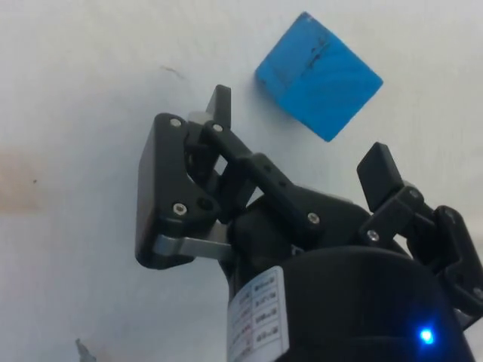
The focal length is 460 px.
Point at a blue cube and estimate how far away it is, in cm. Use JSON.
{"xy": [317, 76], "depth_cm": 25.9}
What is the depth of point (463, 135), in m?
0.374
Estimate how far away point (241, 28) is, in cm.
28.7
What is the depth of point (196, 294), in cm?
40.6
